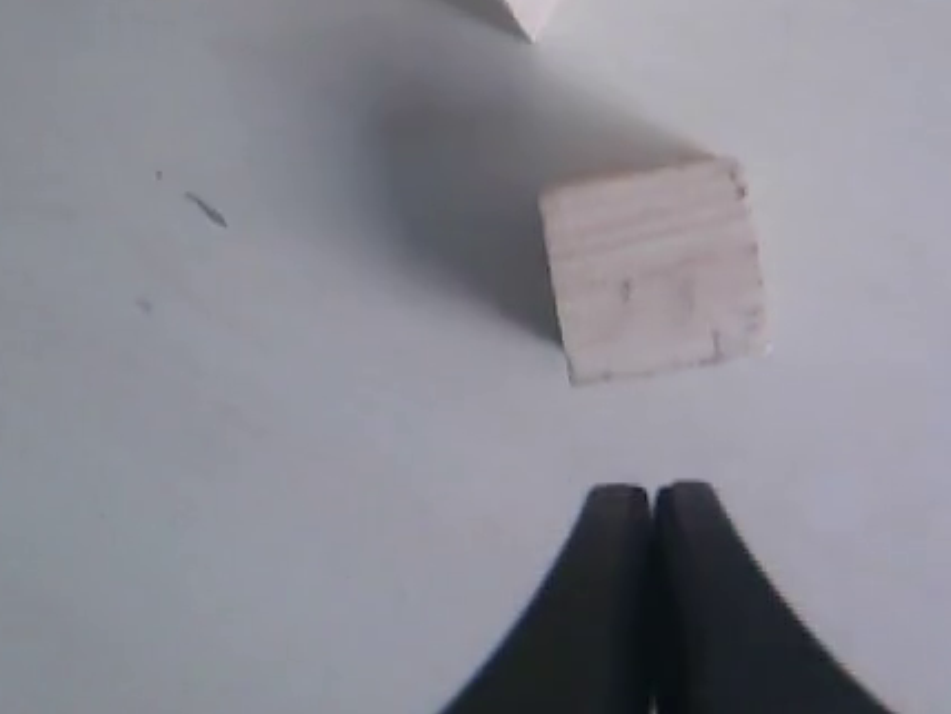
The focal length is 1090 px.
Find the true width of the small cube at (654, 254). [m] 0.05
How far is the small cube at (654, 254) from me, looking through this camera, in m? 0.26
